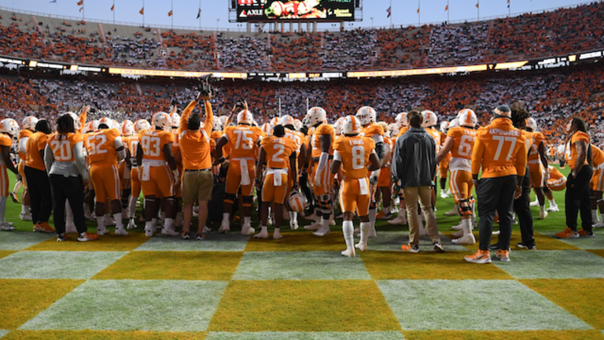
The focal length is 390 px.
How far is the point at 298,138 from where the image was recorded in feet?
27.3

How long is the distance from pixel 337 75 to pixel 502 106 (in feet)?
119

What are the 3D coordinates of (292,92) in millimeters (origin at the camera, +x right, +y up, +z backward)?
(-1004, 8603, -43562)

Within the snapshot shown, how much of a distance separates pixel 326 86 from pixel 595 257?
39445 mm

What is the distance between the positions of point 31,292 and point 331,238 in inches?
183

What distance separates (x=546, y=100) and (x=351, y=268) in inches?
1554

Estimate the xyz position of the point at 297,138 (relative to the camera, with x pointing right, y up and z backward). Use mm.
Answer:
(-91, 655, -8273)

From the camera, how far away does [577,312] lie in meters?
3.90

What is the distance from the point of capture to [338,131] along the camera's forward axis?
8.74 m

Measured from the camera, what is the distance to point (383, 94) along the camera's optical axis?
4259 centimetres

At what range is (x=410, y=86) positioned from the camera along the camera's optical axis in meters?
42.7

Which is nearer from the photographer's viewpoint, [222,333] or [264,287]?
[222,333]

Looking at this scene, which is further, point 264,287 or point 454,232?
point 454,232

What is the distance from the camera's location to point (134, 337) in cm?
340

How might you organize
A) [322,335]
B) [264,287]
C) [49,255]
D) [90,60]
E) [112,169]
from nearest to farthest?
[322,335] → [264,287] → [49,255] → [112,169] → [90,60]

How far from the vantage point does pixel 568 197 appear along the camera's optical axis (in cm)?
732

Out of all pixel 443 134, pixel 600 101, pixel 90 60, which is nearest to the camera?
pixel 443 134

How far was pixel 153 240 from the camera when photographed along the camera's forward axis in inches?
283

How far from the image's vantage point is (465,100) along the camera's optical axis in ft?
130

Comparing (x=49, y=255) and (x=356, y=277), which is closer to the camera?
(x=356, y=277)

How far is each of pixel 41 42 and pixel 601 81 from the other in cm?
5428

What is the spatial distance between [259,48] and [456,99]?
22940mm

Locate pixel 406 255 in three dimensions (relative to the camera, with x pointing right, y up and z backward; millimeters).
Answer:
(1626, -1332, -6121)
